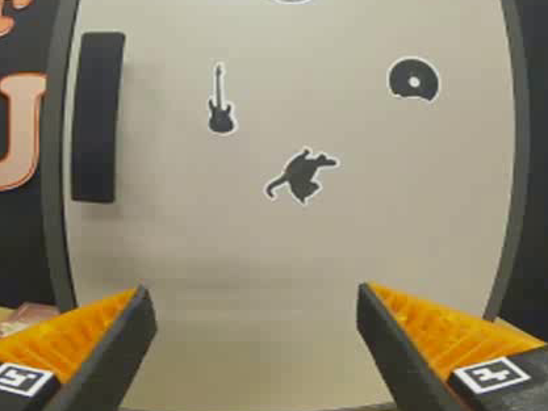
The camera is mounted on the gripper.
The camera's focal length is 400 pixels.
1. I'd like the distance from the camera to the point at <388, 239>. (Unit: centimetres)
Its depth is about 30 centimetres.
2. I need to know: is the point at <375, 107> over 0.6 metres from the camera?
no
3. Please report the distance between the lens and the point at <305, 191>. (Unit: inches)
Depth: 11 inches.
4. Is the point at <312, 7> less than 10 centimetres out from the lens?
no
